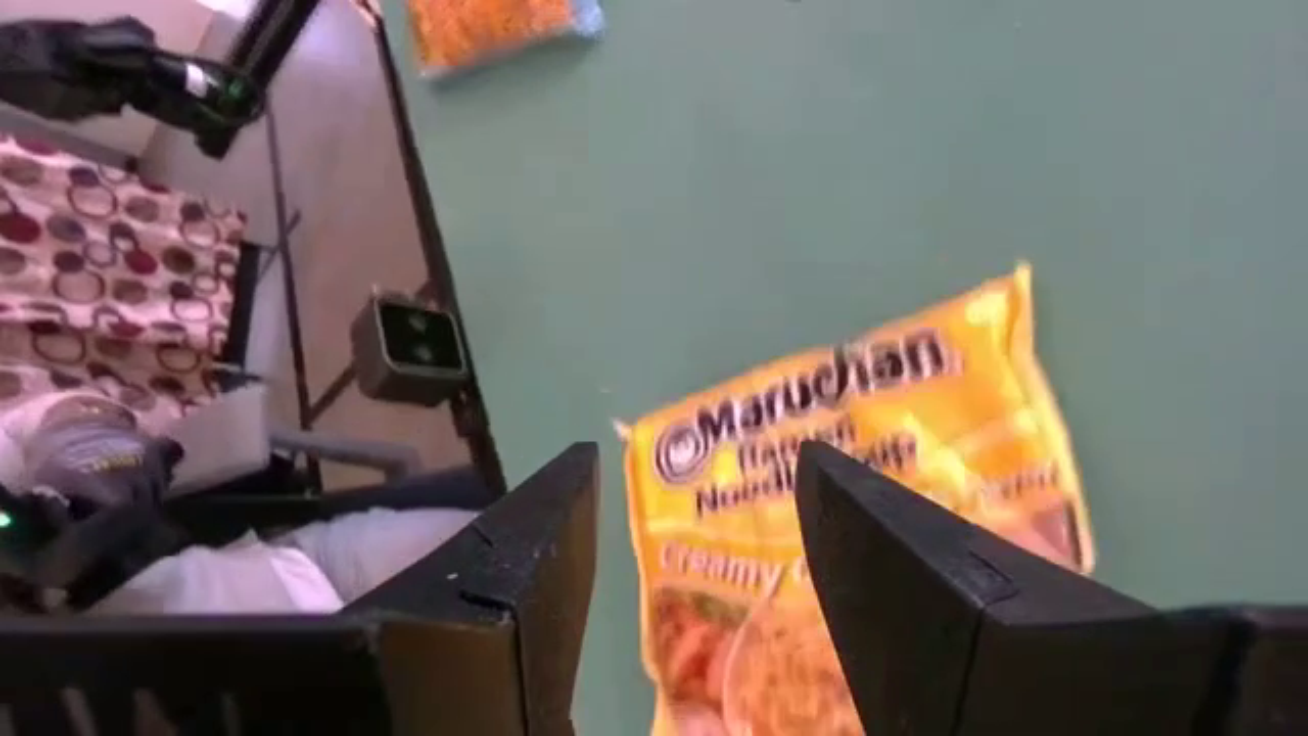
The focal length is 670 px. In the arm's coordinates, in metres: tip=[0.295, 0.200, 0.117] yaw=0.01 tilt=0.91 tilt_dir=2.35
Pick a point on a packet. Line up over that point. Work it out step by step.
Packet: at (941, 440)
Going straight down, the gripper lands at: (957, 506)
Offset right in the image: about 0.001 m
Offset up in the image: about 0.018 m
Image right, in the arm's axes = (cos(yaw), sin(yaw)) = (cos(0.01), sin(0.01)) = (1.000, 0.010)
Image up, in the arm's axes = (-sin(yaw), cos(yaw)) = (-0.010, 1.000)
Move = offset right * image right + offset up * image up = 0.001 * (1.000, 0.010) + 0.018 * (-0.010, 1.000) = (0.001, 0.018) m
New position = tip + move = (0.295, 0.200) + (0.001, 0.018) = (0.296, 0.218) m
Distance to move = sqrt(0.001^2 + 0.018^2) = 0.018 m
Lined up to begin with (within 0.02 m)? 0.018 < 0.02, so yes
